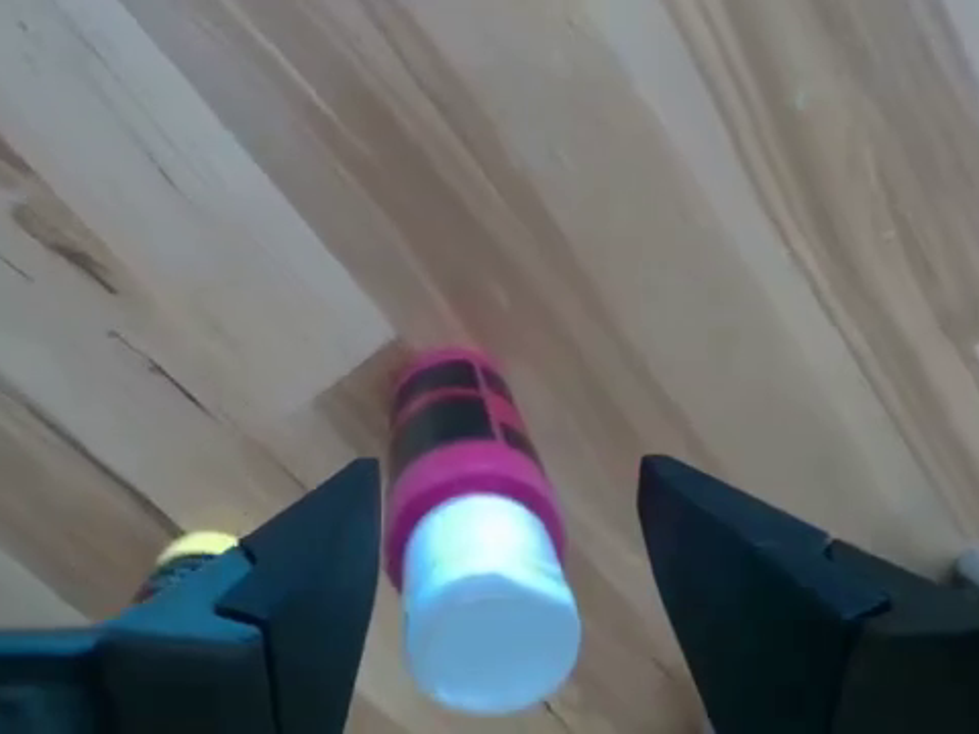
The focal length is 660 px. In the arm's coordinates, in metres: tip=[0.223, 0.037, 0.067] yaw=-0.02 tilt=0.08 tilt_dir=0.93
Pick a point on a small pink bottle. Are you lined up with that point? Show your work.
Small pink bottle: at (476, 529)
Where the gripper would land: (518, 461)
Offset right in the image: about -0.008 m
Offset up in the image: about -0.004 m
Image right, in the arm's axes = (cos(yaw), sin(yaw)) = (cos(-0.02), sin(-0.02)) = (1.000, -0.020)
Image up, in the arm's axes = (-sin(yaw), cos(yaw)) = (0.020, 1.000)
Move = offset right * image right + offset up * image up = -0.008 * (1.000, -0.020) + (-0.004) * (0.020, 1.000) = (-0.008, -0.004) m
New position = tip + move = (0.223, 0.037) + (-0.008, -0.004) = (0.215, 0.033) m
Length of the move = sqrt((-0.008)^2 + (-0.004)^2) = 0.009 m
Lined up (within 0.02 m)? 0.009 < 0.02, so yes
